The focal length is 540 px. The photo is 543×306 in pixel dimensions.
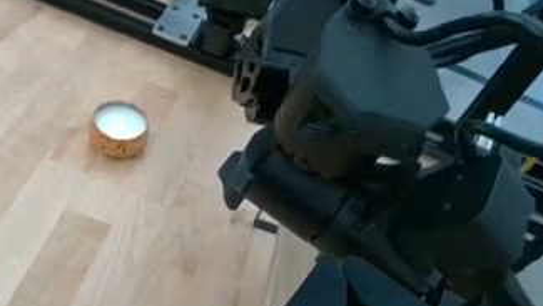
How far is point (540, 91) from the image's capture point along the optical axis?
2.75 meters

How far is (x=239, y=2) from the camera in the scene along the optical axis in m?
0.68

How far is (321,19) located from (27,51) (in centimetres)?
47.1

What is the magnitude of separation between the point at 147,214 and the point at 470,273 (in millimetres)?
365

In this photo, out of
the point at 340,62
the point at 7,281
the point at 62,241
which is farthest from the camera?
the point at 62,241

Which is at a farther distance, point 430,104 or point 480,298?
point 480,298

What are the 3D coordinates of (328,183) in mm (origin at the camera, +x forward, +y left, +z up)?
(290, -31, -16)

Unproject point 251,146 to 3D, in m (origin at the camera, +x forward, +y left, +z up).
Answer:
(0.313, 0.011, 0.003)

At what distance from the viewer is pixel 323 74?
237mm

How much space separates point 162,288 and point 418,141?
0.35 metres

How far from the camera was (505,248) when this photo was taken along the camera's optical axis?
25.2cm

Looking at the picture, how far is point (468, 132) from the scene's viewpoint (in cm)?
27.7

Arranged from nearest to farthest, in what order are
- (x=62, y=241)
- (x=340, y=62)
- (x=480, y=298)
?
(x=340, y=62)
(x=480, y=298)
(x=62, y=241)

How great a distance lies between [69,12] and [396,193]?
1.948 ft

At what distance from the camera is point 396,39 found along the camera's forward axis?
10.23 inches

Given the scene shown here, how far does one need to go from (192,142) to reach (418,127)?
0.44m

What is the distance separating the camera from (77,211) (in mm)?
543

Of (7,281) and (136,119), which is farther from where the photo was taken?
(136,119)

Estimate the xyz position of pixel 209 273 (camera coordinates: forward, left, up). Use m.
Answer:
(0.542, 0.062, -0.122)

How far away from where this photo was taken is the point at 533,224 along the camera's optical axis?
0.80 metres

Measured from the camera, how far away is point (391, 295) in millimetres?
85

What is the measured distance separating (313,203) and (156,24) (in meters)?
0.53

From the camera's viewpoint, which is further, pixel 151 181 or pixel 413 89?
pixel 151 181
